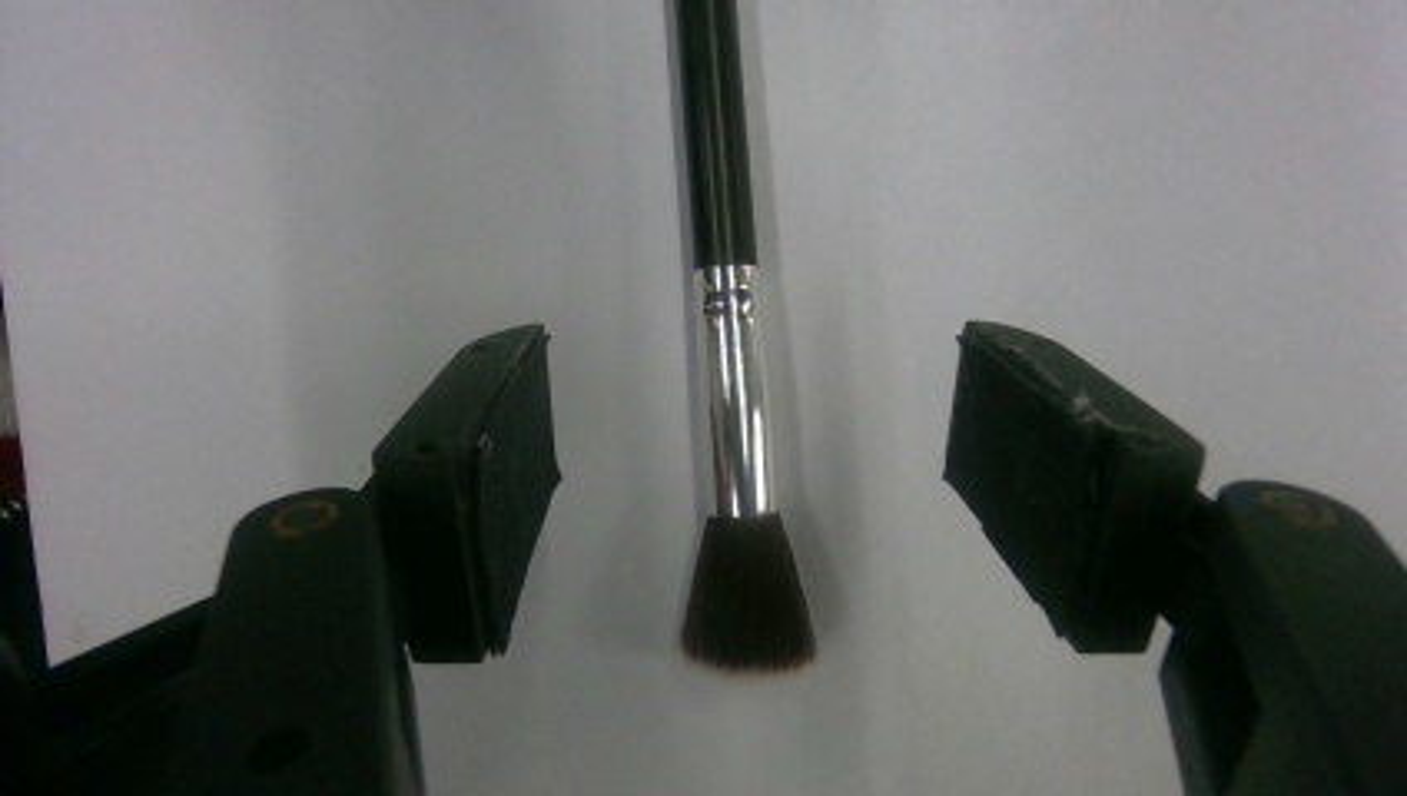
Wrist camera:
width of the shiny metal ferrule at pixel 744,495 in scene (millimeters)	11
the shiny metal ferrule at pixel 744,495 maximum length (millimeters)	47
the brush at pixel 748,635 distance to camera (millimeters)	128
